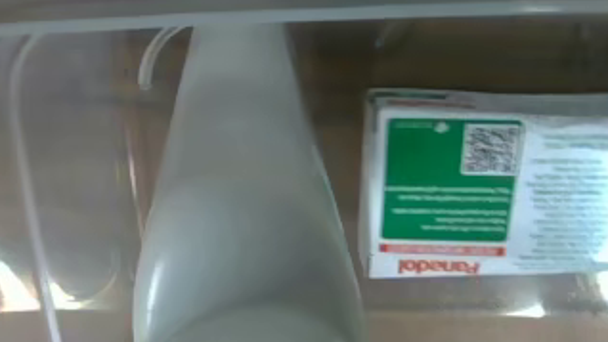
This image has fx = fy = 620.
Question: Does the gap between the lens and the spot at column 543, row 281 exceed 50 cm? (Y/N)
Answer: N

Question: Judge whether the spot at column 35, row 140 lies more than 10 cm away from the camera. (Y/N)
Answer: Y

Question: Tell me the distance between the spot at column 543, row 281 and the spot at column 132, row 207. Answer in cm. Tell me briefly.
Answer: Around 14.2 cm, point to point.

Question: How far are the spot at column 503, row 67 and the spot at column 2, row 20 from each other (cm)? Tell me briefly.
Answer: Straight line: 14.9 cm.

